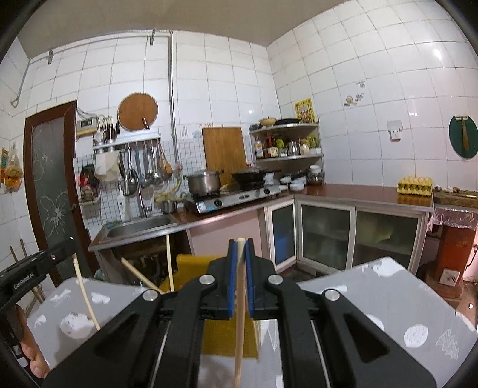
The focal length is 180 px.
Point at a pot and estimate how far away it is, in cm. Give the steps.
Position in the image: (203, 182)
Edges: (188, 186), (219, 178)
Size in the image = √((219 − 188)² + (186 − 178)²) = 32 px
Physical size ≈ 23.2 cm
Distance from the camera = focal length × physical size ÷ size in the image = 180 × 23.2 ÷ 32 = 130.5 cm
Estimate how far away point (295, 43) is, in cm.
157.2
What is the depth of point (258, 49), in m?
1.895
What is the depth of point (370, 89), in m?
1.110
